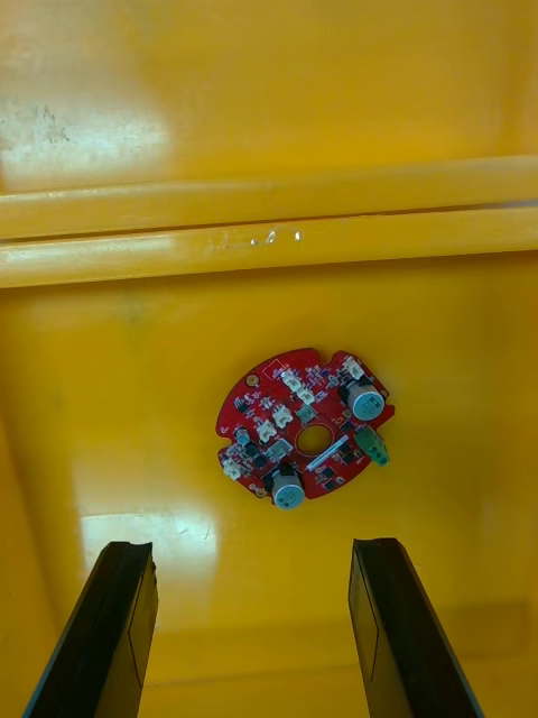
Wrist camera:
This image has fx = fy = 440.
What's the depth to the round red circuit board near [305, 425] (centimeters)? 23.0cm.
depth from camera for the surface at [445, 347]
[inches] Roughly 9.1in.
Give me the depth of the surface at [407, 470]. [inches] Roughly 9.9in from the viewpoint.
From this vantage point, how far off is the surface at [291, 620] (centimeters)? That's 27.7cm.
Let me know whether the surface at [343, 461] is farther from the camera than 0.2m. yes
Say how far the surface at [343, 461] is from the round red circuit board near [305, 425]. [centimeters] It's about 3.3cm.
